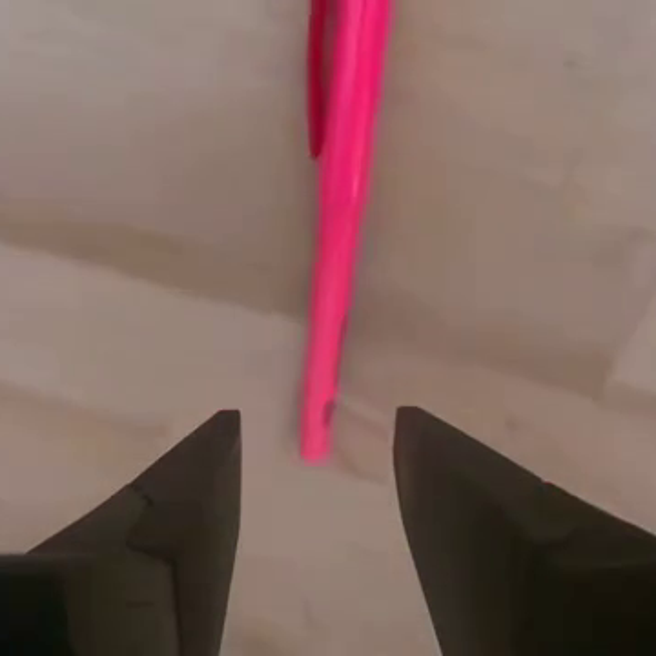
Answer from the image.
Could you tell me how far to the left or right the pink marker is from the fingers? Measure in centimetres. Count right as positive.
0.6
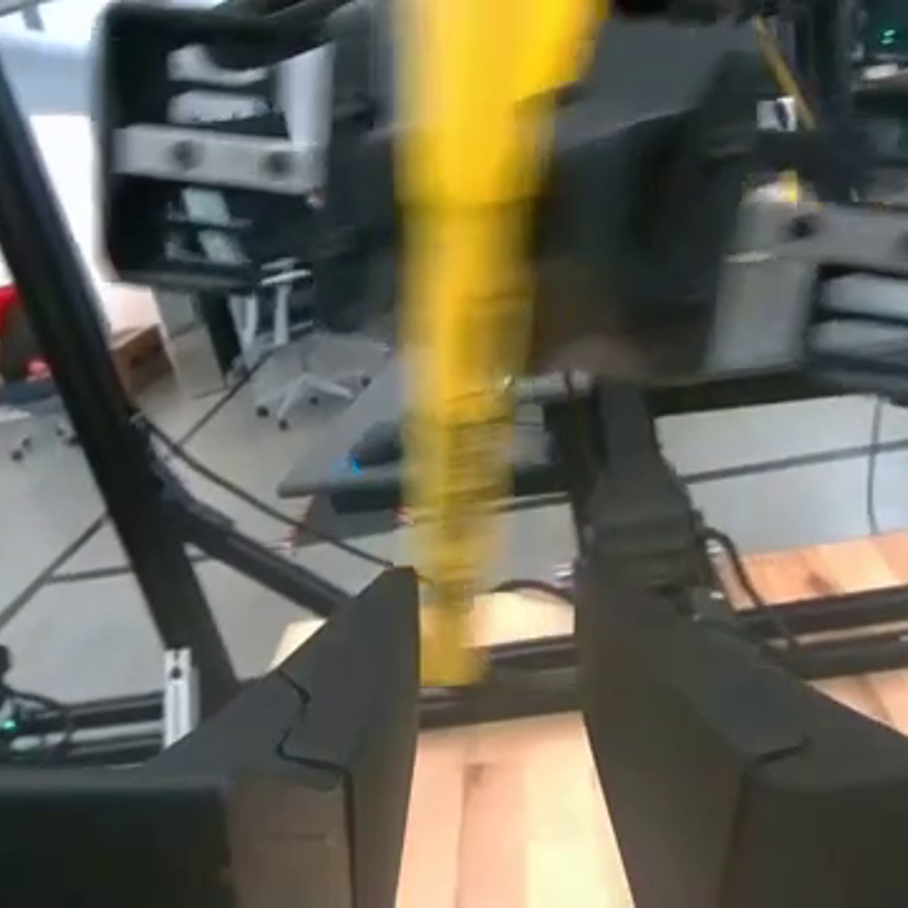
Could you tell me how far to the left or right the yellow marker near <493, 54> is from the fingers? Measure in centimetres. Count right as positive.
-0.4
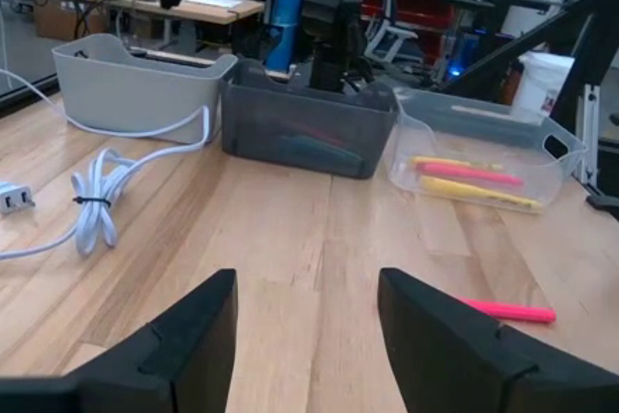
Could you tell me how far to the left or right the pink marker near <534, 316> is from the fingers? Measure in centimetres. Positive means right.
18.7
